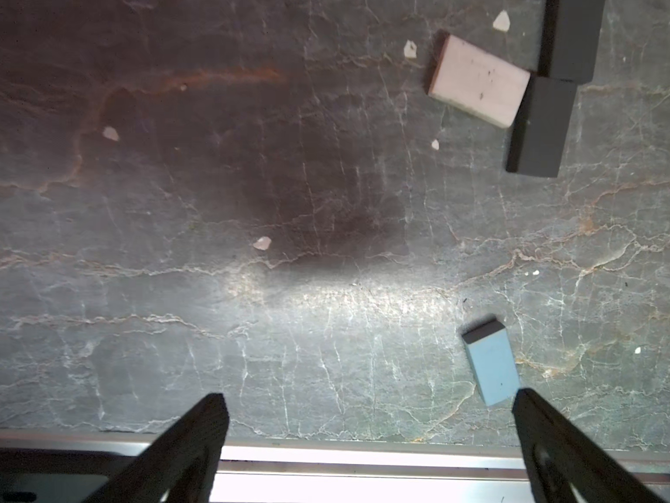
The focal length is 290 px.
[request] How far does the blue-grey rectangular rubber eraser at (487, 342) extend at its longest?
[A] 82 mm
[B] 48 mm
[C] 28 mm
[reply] [B]
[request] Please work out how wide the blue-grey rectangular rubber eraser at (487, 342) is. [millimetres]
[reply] 26 mm
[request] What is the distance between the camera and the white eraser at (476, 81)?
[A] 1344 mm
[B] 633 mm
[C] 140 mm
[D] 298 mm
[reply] [C]
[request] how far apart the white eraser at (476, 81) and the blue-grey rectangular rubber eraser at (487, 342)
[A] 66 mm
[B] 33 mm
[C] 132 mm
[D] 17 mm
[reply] [C]
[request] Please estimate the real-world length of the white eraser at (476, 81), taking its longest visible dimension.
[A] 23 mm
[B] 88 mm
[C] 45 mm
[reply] [C]
